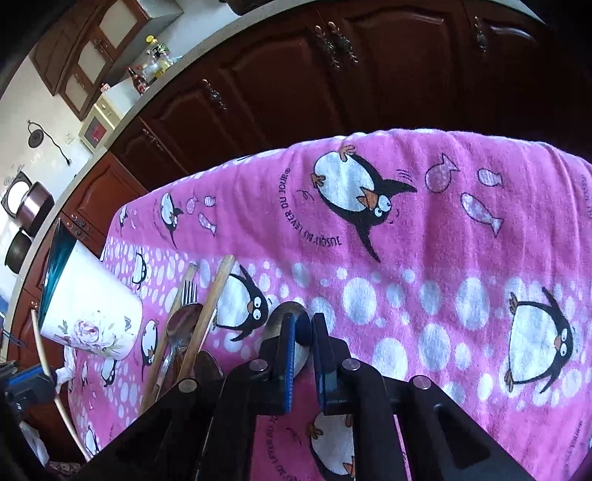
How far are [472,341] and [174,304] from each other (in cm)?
21.9

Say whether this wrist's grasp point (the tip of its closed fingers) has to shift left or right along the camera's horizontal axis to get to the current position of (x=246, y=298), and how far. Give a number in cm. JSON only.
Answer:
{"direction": "left", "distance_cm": 3.7}

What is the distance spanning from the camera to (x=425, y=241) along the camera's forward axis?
98mm

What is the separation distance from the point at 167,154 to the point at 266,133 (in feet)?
1.644

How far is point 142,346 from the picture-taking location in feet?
0.592

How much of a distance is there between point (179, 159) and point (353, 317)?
105.8 centimetres

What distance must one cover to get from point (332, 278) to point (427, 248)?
54mm

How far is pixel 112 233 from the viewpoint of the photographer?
318mm

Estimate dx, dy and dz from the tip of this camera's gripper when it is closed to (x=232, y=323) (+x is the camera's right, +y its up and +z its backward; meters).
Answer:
(-0.047, -0.006, -0.021)

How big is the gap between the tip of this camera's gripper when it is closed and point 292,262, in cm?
3.8

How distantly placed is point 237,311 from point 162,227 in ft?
0.484

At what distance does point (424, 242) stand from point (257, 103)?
2.421 ft

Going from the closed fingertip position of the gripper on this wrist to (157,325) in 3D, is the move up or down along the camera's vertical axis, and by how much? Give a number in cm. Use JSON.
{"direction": "down", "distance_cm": 2.5}

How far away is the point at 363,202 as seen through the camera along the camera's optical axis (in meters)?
0.111

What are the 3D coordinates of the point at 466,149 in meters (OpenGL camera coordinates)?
(0.084, 0.057, -0.081)

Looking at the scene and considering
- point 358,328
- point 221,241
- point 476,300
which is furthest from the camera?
point 221,241

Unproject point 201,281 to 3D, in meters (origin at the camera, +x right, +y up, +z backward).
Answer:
(-0.083, -0.016, -0.183)

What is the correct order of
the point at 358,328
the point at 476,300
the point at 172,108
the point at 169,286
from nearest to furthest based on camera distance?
the point at 476,300 → the point at 358,328 → the point at 169,286 → the point at 172,108

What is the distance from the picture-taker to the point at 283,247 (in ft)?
0.465

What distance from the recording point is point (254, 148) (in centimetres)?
77.2

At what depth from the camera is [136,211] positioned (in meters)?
0.266

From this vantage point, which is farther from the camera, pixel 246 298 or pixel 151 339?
pixel 151 339

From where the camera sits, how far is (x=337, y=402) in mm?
66

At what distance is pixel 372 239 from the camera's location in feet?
0.368

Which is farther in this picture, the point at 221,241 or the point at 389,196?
the point at 221,241

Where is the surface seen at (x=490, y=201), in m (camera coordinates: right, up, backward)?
(0.091, 0.029, -0.077)
